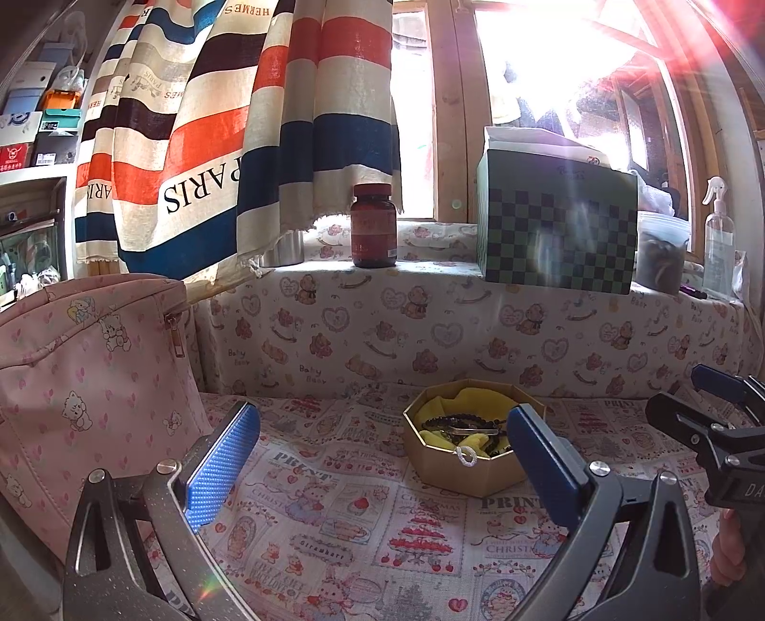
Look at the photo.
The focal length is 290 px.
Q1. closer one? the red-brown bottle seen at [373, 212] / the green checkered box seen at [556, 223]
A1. The green checkered box

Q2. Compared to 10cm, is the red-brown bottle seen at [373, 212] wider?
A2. No

